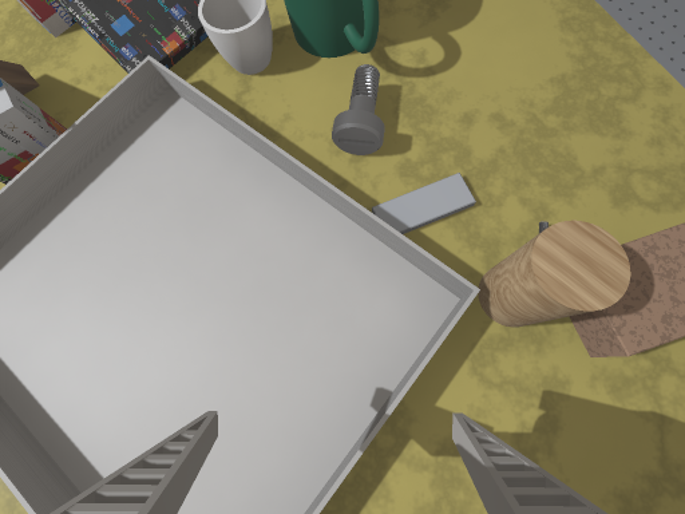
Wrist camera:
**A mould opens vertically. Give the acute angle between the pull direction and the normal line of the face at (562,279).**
Approx. 0°

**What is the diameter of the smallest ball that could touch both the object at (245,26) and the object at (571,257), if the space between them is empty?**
Approx. 239 millimetres

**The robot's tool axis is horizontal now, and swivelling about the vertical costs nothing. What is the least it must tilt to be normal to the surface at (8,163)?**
Approx. 0°

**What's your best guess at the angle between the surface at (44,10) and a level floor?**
Approx. 90°

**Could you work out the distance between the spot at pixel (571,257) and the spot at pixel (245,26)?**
Approx. 261 millimetres

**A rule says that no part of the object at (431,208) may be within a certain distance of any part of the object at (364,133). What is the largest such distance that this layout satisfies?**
Approx. 40 millimetres

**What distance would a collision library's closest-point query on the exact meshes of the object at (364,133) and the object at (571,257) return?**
Approx. 116 millimetres

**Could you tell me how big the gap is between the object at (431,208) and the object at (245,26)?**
Approx. 156 millimetres

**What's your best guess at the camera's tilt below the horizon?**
Approx. 73°

